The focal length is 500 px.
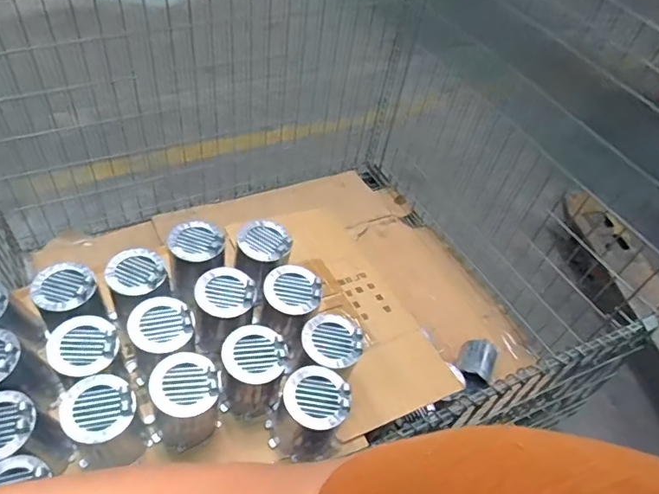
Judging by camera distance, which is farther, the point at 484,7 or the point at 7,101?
the point at 484,7

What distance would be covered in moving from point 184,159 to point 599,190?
138.2 cm

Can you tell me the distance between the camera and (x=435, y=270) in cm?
143.0

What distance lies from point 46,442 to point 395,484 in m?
0.60

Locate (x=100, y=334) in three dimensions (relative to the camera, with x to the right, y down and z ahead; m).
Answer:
(-0.301, 0.115, 0.632)

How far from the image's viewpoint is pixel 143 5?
111.1cm

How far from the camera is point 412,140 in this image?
162.9cm

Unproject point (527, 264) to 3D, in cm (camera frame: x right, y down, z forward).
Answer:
(63.1, 6.2, 167.4)

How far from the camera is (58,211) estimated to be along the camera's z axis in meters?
1.34

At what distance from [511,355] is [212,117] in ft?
3.30

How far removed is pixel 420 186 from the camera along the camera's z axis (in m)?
1.65

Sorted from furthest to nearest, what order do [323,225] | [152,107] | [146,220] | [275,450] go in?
[146,220] > [152,107] > [323,225] > [275,450]

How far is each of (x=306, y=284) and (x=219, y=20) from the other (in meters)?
0.78

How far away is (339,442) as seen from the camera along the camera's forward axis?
2.327 ft

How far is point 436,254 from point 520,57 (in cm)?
53.0

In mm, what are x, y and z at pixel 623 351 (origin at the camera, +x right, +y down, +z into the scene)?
(592, 217, 1055)

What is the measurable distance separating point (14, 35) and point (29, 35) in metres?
0.03

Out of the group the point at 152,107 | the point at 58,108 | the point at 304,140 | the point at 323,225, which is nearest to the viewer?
the point at 323,225

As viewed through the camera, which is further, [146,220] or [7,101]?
[146,220]

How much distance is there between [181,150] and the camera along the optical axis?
143.5 cm

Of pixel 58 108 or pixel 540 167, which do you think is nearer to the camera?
pixel 58 108

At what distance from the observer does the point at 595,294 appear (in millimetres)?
1669

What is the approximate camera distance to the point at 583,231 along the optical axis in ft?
5.64
